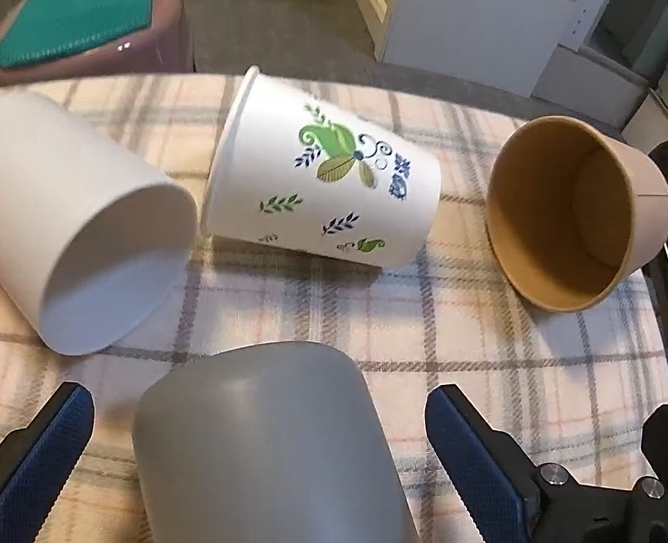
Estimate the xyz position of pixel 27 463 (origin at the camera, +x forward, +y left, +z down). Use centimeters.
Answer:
(6.1, 6.1, 4.1)

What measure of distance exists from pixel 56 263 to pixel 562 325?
227mm

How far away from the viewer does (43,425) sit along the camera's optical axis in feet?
0.238

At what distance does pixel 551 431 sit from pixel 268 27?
1455mm

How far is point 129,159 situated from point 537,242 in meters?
0.209

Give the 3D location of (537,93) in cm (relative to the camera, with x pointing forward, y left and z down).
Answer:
(135.5, -81.6, -67.0)

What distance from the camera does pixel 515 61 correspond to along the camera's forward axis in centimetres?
120.6

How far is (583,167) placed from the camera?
0.684 feet

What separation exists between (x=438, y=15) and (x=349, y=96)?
1.101m

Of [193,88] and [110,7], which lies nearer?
[193,88]

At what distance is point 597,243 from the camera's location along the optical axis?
8.46 inches

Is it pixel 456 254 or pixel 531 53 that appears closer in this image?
pixel 456 254

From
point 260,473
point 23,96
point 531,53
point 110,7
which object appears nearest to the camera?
point 260,473

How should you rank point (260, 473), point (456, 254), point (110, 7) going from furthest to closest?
point (110, 7) > point (456, 254) > point (260, 473)

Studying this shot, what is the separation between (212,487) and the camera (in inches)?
2.97

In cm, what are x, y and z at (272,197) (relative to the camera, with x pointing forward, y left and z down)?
(13.7, 2.1, -2.5)

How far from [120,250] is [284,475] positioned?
11.2cm

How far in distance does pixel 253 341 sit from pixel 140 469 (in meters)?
0.078

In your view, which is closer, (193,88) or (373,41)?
(193,88)

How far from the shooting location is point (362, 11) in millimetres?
1407

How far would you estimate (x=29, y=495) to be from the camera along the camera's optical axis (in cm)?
5.9

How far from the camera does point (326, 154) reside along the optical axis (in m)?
0.136

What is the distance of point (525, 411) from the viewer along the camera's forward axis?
0.557 ft
